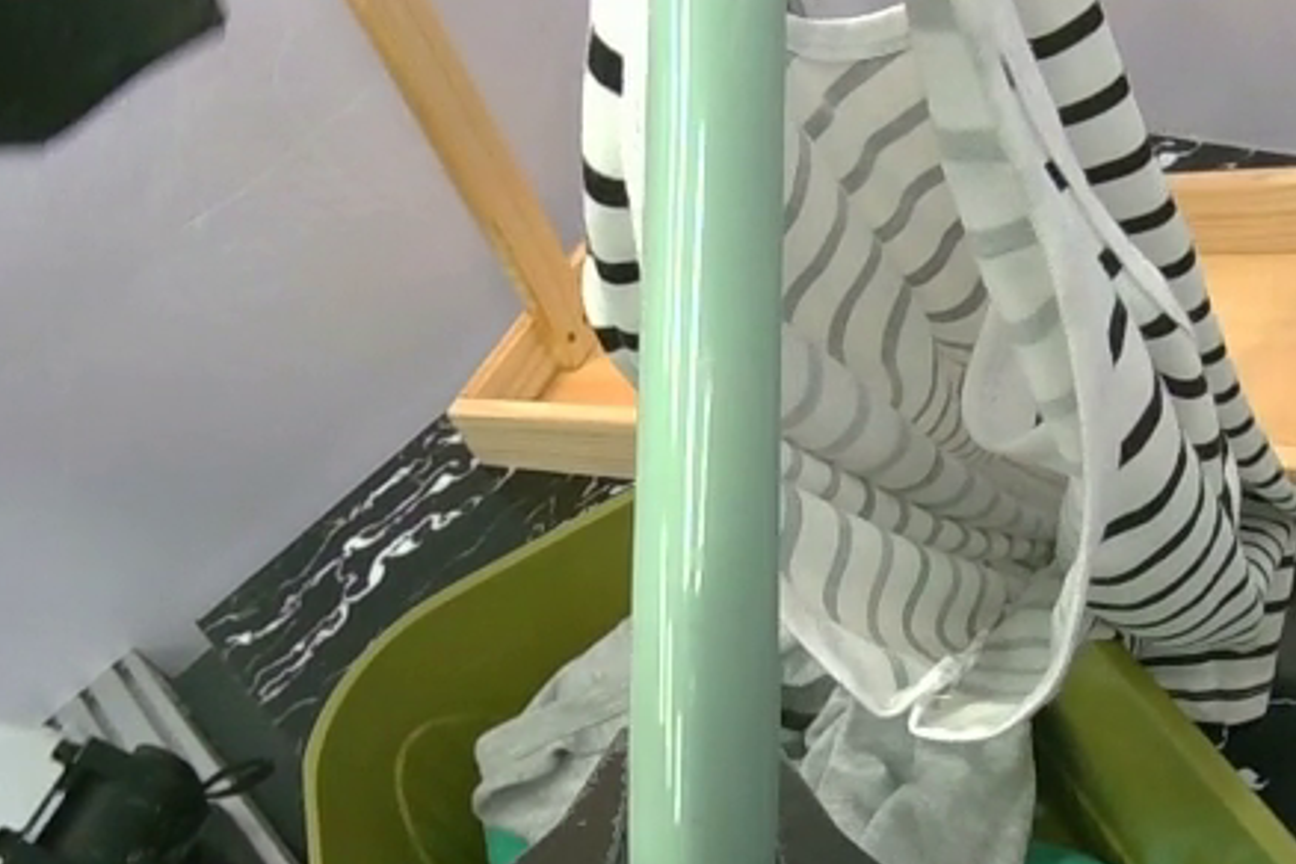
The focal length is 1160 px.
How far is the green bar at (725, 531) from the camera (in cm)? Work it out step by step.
Physical span ≈ 1.1 cm
Endpoints: (636, 531), (775, 532)
Apparent span = √((775 - 636)² + (532 - 531)²) = 139 px
Depth = focal length · physical span / apparent span = 1160 · 1.1 / 139 = 9.2 cm
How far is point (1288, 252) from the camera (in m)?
0.675
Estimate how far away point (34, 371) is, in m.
0.735
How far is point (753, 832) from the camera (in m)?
0.089
